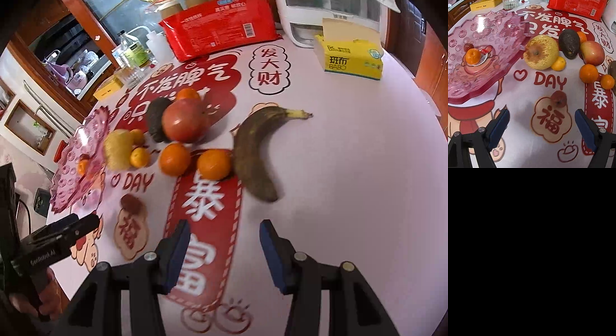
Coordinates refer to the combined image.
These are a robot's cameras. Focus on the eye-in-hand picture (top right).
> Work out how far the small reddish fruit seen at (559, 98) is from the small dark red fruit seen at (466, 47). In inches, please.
10.4 inches
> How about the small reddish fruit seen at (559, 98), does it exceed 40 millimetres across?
no
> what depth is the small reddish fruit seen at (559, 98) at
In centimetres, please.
17.0 centimetres
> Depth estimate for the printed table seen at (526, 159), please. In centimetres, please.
14.2 centimetres
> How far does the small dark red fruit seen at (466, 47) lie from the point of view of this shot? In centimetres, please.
19.0 centimetres
